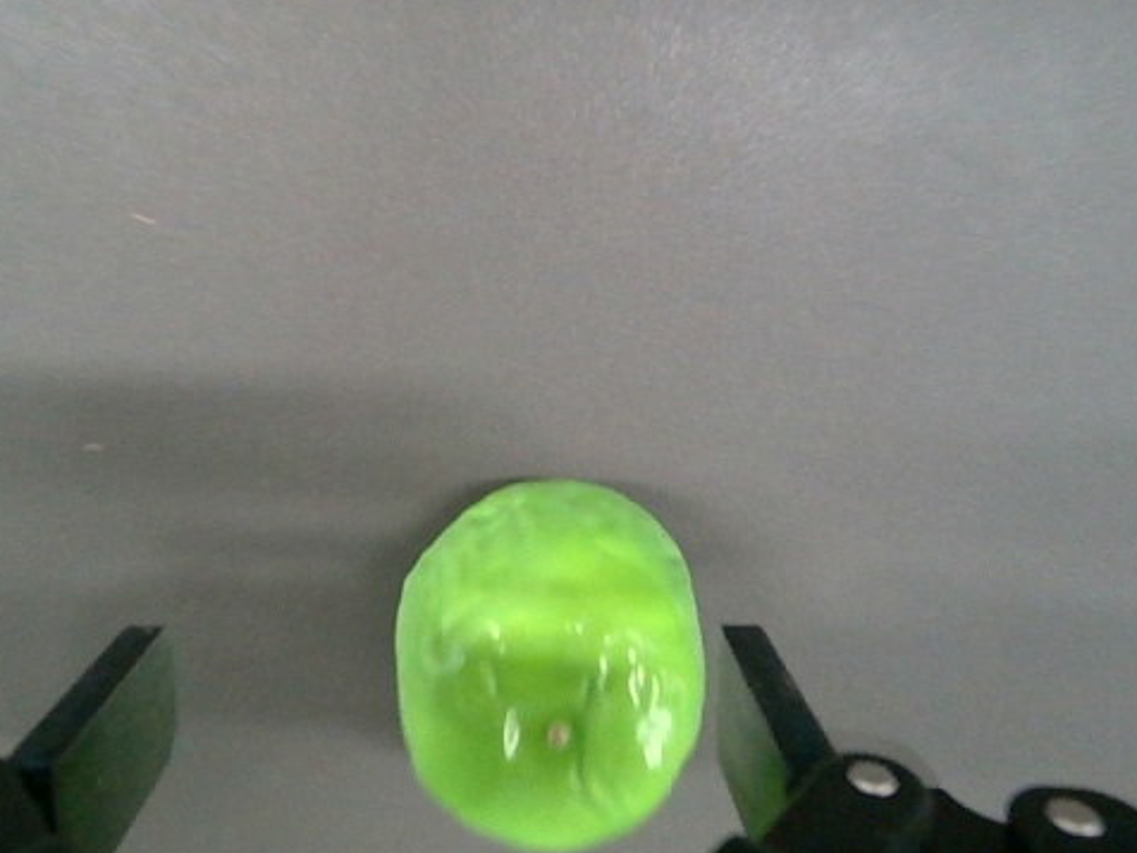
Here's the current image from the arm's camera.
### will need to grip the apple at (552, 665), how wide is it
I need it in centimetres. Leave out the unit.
6.5

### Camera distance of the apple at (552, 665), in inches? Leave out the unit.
7.1

